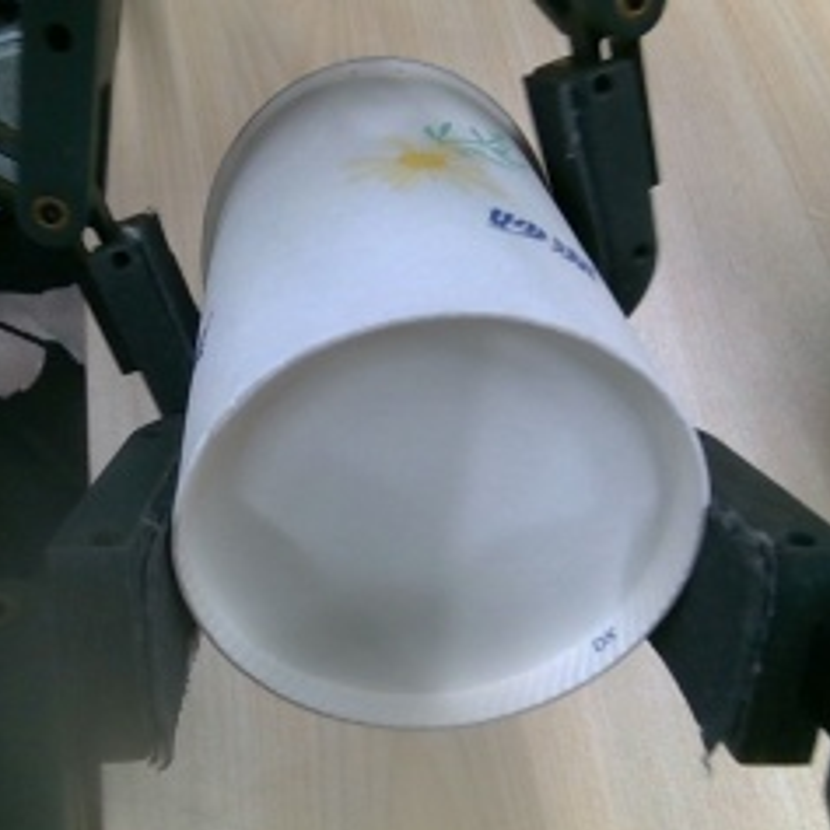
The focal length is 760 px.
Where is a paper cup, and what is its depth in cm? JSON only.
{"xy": [443, 492], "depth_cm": 6.9}
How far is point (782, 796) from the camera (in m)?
0.15
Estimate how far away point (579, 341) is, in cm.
6.2
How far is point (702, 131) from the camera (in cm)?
19.8
